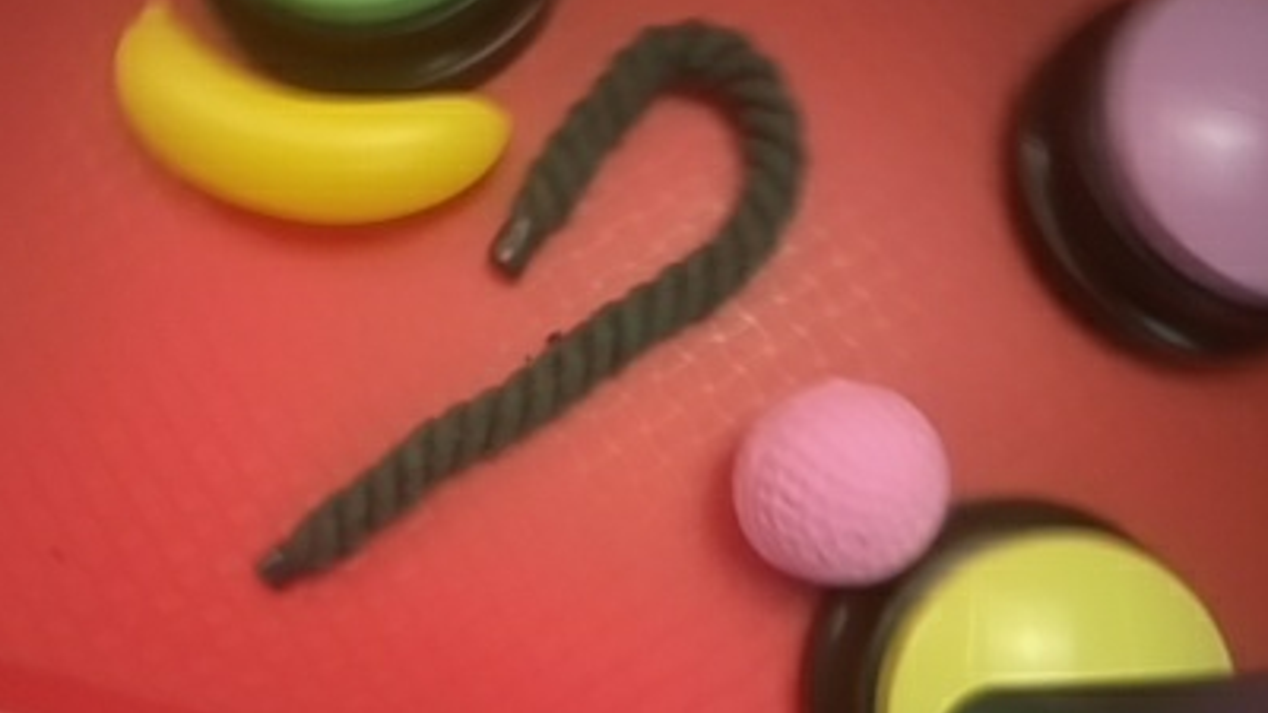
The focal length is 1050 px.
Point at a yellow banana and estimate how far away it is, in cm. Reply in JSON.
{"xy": [299, 141], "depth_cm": 21.3}
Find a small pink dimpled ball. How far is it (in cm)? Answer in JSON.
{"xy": [841, 480], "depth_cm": 19.9}
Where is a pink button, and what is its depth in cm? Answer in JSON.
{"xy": [1237, 153], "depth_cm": 20.2}
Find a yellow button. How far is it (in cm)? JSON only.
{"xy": [1031, 641], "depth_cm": 19.5}
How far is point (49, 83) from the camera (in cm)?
23.8
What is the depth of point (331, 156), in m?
0.214
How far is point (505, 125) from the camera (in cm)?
22.4
